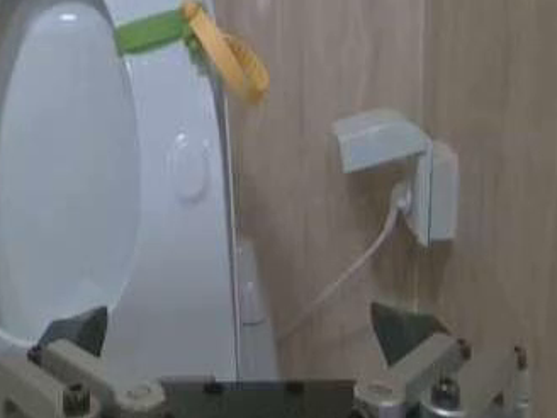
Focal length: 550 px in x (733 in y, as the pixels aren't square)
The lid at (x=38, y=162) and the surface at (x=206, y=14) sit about 0.227 m from each other.
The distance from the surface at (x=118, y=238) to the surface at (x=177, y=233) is 0.104 m.
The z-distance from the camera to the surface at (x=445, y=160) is 0.739 m.
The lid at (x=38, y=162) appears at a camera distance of 0.567 m.
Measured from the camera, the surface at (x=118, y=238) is 0.574 m away.
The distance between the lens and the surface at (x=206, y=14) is 0.502 m.
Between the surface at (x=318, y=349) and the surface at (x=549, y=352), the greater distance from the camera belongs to the surface at (x=318, y=349).
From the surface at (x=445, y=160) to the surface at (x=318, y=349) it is 0.323 m.
